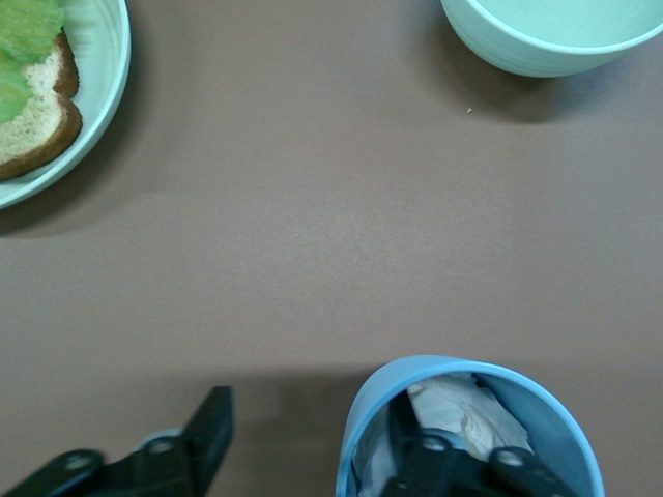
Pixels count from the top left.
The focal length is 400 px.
<question>sideways and vertical correction to aim the gripper at the plate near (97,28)?</question>
<answer>left: 13.5 centimeters, up: 19.2 centimeters</answer>
<question>How far apart are the jaw tips and the mint-green bowl near (519,40)?</question>
<answer>18.9 centimeters</answer>
<question>Depth estimate for the plate, please.</question>
<answer>24.4 centimeters</answer>
